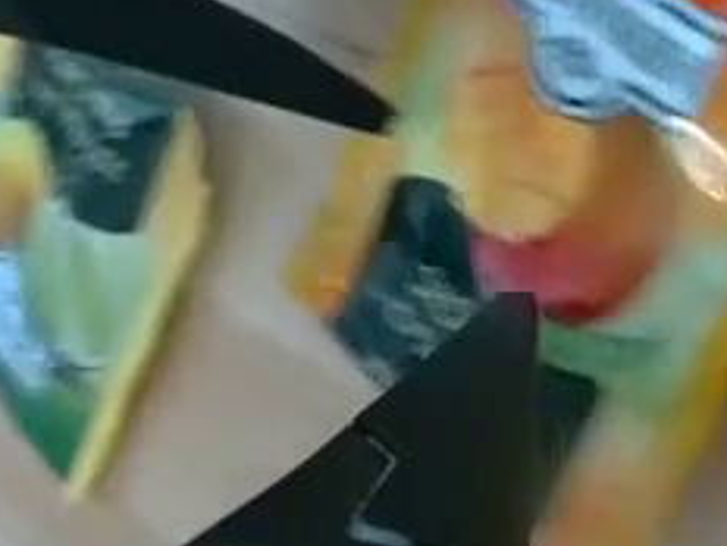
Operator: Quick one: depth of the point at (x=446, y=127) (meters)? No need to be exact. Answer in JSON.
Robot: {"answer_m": 0.12}
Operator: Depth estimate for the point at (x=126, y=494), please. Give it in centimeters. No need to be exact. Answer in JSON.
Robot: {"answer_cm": 18}
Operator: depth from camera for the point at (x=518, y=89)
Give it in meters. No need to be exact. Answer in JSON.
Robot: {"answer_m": 0.11}
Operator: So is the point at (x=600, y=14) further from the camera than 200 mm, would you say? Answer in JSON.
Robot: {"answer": false}
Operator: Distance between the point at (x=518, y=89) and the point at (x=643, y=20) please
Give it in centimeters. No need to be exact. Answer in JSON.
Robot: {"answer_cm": 2}
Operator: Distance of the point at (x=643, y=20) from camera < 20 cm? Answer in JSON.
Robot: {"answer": true}
